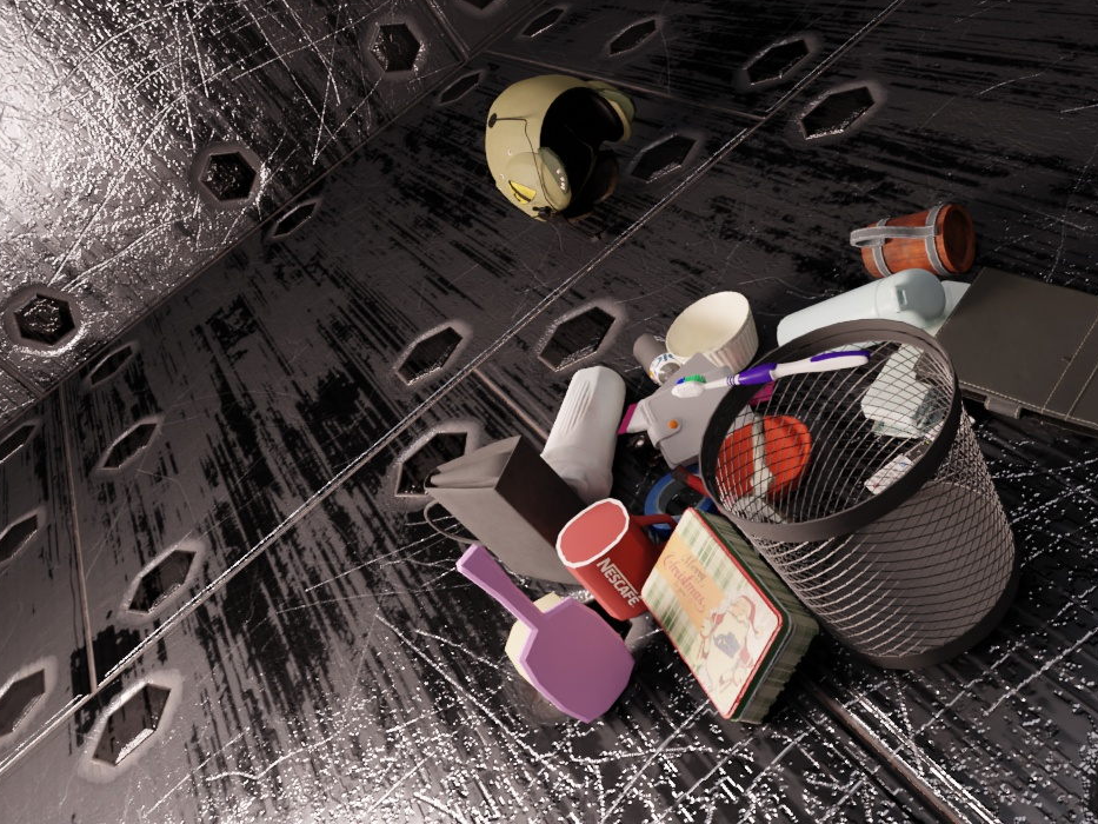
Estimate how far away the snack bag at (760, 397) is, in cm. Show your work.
Edge pixels: (620, 421), (773, 392)
Actual size: about 18.7 cm
Size in pixels = sqrt((773 - 620)^2 + (421 - 392)^2) = 156 px
Focal length: about 1080 px
Distance = focal length * actual size / size in pixels = 1080 * 18.7 / 156 = 129.5 cm
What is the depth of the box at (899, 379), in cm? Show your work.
Edge pixels: (936, 278), (906, 438)
Actual size: about 17.4 cm
Size in pixels = sqrt((936 - 906)^2 + (438 - 278)^2) = 163 px
Distance = focal length * actual size / size in pixels = 1080 * 17.4 / 163 = 115.3 cm
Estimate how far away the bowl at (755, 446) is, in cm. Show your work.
Edge pixels: (717, 458), (811, 458)
Actual size: about 10.1 cm
Size in pixels = 811 - 717 = 94 px
Distance = focal length * actual size / size in pixels = 1080 * 10.1 / 94 = 116.0 cm
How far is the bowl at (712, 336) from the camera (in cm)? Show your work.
Edge pixels: (665, 337), (758, 336)
Actual size: about 11.6 cm
Size in pixels = sqrt((758 - 665)^2 + (337 - 336)^2) = 93 px
Distance = focal length * actual size / size in pixels = 1080 * 11.6 / 93 = 134.7 cm
